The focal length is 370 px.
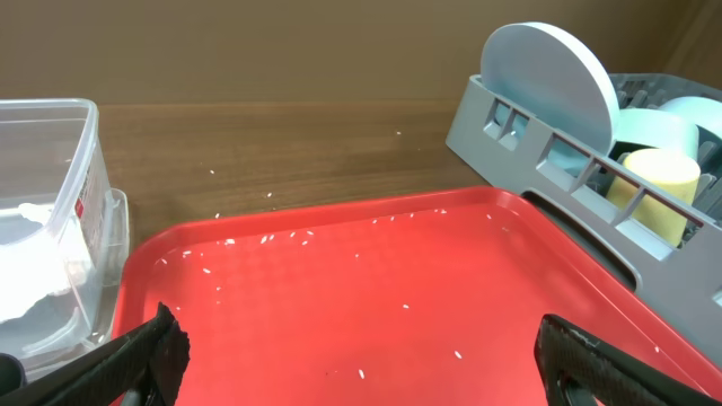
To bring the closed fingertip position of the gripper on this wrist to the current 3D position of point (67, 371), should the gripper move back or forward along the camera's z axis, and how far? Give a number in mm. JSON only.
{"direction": "back", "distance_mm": 32}

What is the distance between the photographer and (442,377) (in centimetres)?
25.4

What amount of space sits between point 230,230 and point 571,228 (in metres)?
0.345

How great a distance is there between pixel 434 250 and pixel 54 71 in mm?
540

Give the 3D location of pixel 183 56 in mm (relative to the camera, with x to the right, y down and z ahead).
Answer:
(-256, -211, 521)

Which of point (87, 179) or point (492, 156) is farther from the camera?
point (492, 156)

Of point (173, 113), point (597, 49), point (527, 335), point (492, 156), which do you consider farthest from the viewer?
point (597, 49)

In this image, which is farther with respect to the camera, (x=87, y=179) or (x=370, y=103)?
(x=370, y=103)

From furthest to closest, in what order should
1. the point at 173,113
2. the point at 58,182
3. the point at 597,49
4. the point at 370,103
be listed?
1. the point at 597,49
2. the point at 370,103
3. the point at 173,113
4. the point at 58,182

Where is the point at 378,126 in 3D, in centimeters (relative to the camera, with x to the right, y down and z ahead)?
(2.6, -12.1, 57.3)

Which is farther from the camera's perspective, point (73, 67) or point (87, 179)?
point (73, 67)

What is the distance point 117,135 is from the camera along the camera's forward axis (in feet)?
1.488

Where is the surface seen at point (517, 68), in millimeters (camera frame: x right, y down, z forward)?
(170, -149, 398)

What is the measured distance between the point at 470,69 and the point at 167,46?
52.1 centimetres

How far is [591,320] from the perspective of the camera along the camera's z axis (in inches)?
12.27

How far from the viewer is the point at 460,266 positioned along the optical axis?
345 mm

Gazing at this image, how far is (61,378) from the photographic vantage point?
0.202ft

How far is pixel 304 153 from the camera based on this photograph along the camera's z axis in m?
0.478

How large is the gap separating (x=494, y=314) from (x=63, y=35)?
599 mm

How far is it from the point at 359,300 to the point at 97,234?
7.85 inches

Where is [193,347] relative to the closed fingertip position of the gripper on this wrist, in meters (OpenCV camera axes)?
(-0.113, 0.064, 0.152)

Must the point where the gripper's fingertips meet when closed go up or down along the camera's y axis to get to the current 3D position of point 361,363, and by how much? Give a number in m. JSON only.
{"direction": "down", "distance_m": 0.077}

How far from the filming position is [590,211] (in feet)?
1.171

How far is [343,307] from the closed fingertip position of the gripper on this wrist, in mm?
201

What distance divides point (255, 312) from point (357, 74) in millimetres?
473

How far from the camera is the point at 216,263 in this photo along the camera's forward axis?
308mm

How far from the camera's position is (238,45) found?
21.12 inches
